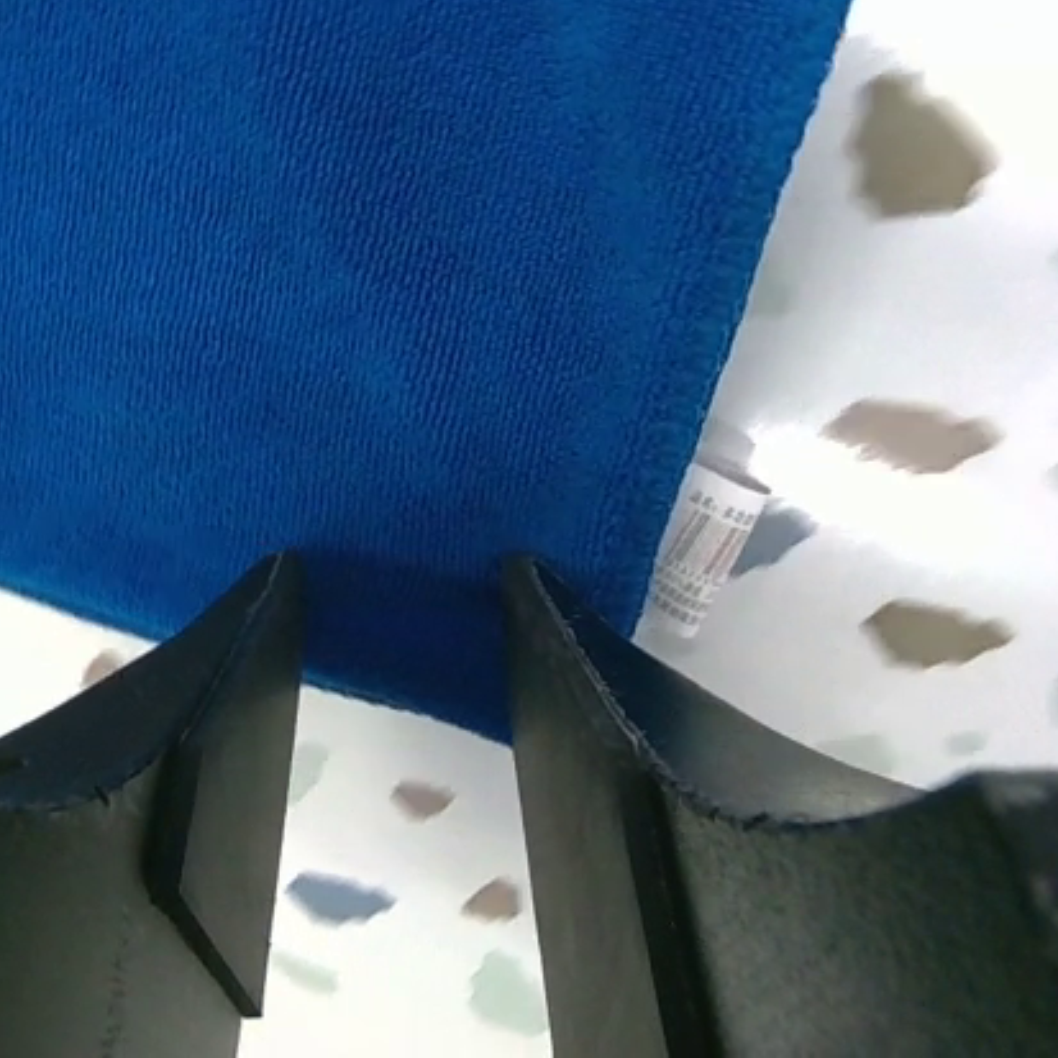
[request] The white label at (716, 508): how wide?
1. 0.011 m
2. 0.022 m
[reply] 1
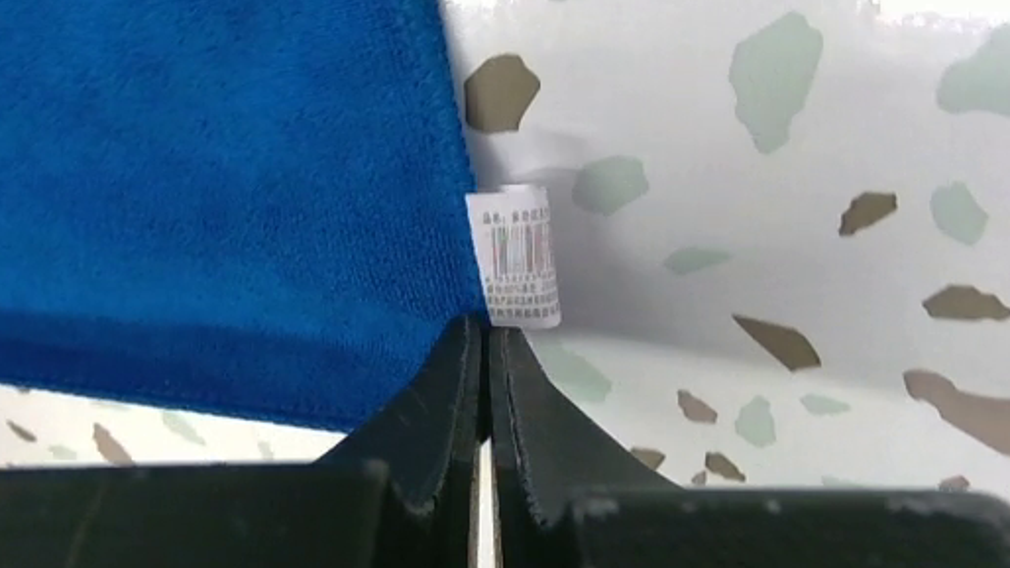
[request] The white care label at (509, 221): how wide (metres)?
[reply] 0.014 m.
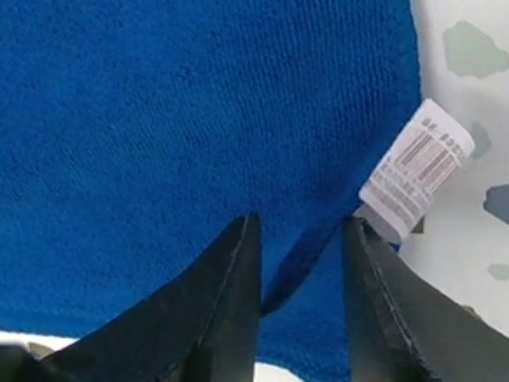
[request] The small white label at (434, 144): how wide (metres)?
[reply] 0.014 m.
